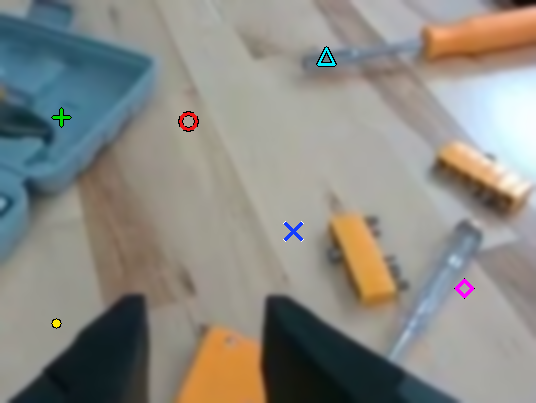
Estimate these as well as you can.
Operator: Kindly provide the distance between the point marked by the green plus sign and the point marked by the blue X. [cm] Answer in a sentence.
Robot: The point marked by the blue X lies at a distance from the point marked by the green plus sign of about 17.0 cm.
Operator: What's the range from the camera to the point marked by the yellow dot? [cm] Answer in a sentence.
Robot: The distance between the lens and the point marked by the yellow dot is 28.7 cm.
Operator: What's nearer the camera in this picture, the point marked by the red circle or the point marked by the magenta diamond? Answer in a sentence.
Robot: For the point marked by the red circle versus the point marked by the magenta diamond, closer to the camera is the point marked by the magenta diamond.
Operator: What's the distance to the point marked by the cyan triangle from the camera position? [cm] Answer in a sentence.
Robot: The point marked by the cyan triangle has a depth from the camera of 42.1 cm.
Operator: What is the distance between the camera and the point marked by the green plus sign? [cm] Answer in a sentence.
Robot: The camera depth at the point marked by the green plus sign is 38.0 cm.
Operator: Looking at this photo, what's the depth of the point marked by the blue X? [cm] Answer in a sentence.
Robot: The depth of the point marked by the blue X is 33.1 cm.
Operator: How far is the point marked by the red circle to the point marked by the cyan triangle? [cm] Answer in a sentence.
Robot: distance from the point marked by the red circle to the point marked by the cyan triangle is roughly 10.6 cm
